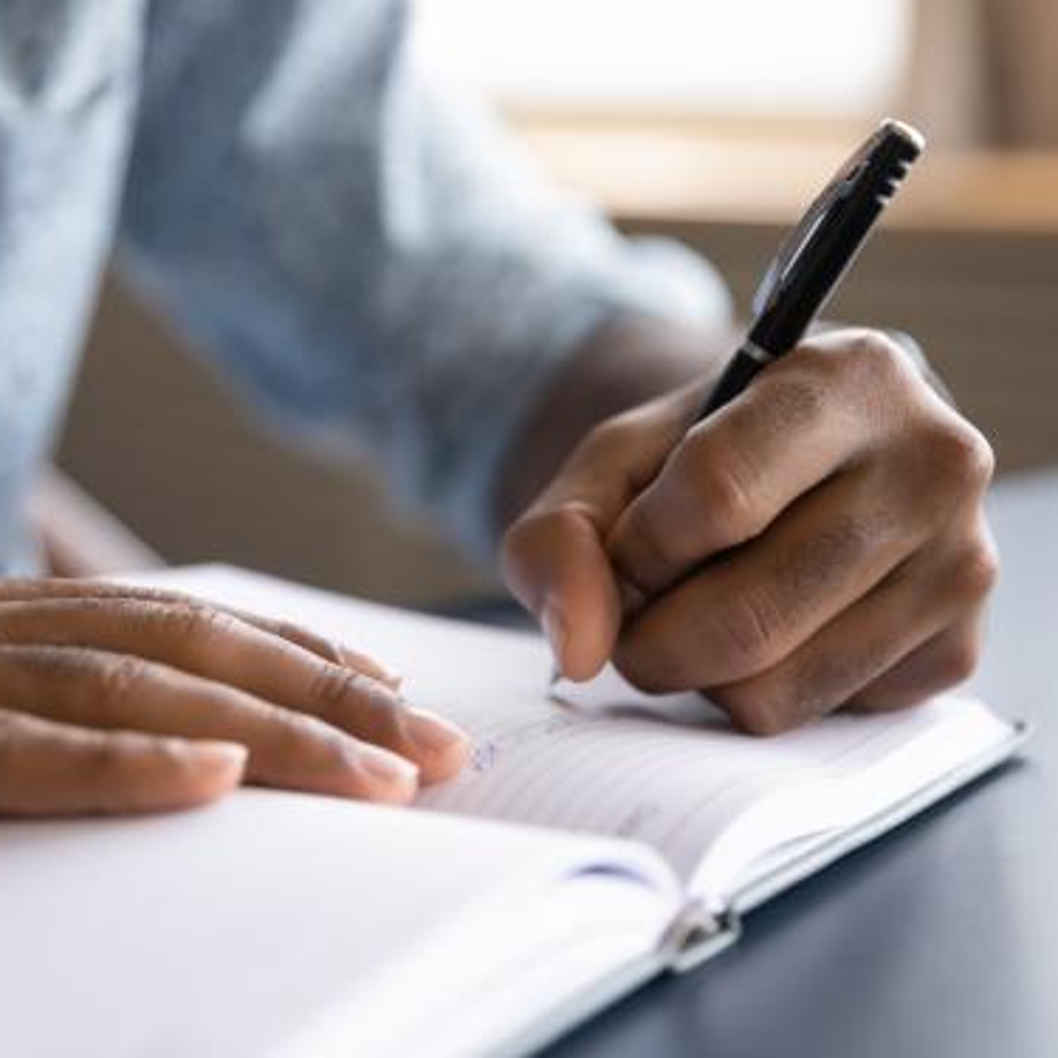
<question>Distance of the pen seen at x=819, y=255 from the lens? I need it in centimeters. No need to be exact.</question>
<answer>64cm</answer>
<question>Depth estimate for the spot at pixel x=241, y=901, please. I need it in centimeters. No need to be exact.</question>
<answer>51cm</answer>
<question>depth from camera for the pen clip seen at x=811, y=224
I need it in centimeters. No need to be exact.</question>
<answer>64cm</answer>
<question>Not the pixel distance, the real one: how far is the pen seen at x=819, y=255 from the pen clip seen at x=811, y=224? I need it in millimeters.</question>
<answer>7mm</answer>
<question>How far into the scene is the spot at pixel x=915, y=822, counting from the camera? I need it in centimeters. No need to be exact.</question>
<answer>61cm</answer>
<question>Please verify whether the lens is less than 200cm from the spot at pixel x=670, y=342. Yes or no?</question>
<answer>yes</answer>
